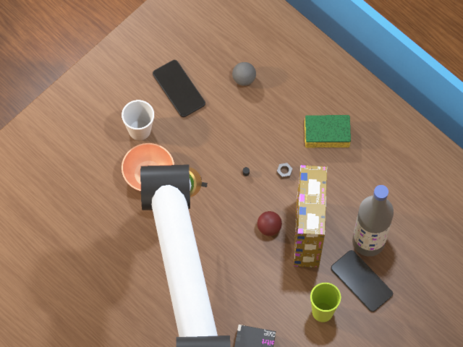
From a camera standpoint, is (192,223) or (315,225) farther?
(192,223)

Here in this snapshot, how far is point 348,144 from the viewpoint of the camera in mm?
3694

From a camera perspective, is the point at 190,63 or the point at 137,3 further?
the point at 137,3

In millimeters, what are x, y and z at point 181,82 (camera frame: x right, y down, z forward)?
(-120, -218, 3767)

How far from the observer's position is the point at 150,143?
3.667m

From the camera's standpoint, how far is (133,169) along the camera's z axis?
368.0cm

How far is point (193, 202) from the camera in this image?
3.657m

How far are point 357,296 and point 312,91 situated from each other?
523 mm

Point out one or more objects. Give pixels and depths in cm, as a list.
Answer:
- phone [179, 88]: 376.1 cm
- bottle [373, 223]: 342.9 cm

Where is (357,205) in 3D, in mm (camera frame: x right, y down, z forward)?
(290, 74, 3657)

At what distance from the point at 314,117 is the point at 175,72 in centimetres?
35.4

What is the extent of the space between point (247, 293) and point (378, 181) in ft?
1.346

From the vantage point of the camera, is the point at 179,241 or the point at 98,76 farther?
the point at 98,76

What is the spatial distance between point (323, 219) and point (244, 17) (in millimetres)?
665

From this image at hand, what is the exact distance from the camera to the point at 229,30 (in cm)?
383.2

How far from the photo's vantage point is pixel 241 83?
147.24 inches

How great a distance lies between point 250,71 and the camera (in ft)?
12.239

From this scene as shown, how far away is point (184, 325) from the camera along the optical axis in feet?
9.846
